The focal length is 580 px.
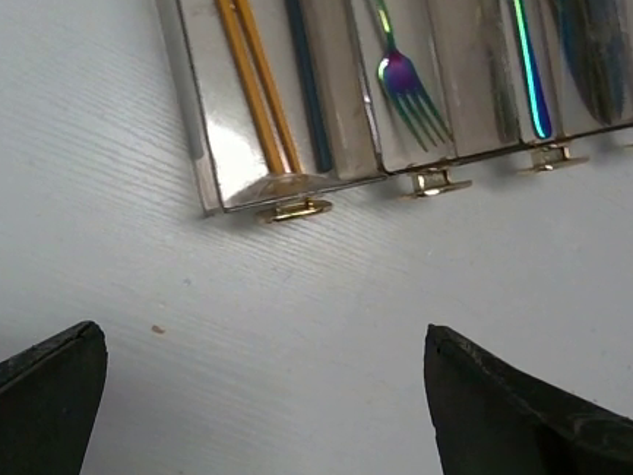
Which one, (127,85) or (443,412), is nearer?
(443,412)

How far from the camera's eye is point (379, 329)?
34.2 cm

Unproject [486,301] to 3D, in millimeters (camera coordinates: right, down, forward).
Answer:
(106, 41, 366)

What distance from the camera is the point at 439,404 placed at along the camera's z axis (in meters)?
0.135

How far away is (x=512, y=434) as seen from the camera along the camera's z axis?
91mm

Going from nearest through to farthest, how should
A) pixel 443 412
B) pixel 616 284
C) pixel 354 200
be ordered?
pixel 443 412 → pixel 354 200 → pixel 616 284

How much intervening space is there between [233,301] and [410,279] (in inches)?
4.27

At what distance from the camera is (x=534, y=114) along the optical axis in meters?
0.376

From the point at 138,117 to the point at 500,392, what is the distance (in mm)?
257

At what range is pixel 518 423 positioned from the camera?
0.289 ft

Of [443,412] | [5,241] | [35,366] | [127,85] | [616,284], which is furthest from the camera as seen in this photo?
[616,284]

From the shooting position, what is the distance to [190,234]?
1.015 ft

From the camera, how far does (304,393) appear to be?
0.327m

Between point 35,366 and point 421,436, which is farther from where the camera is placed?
point 421,436

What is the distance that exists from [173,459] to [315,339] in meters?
0.103

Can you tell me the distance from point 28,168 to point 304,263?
0.507 ft

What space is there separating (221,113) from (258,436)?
0.593ft

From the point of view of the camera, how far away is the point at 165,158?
30.6cm

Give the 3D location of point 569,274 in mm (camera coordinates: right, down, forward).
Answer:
(166, 25, 386)

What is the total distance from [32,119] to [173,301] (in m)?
0.118

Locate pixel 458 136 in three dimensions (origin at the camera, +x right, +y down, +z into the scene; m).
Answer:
(0.086, -0.061, 0.360)

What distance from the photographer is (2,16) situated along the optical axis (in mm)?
283

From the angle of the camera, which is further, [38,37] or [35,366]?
[38,37]
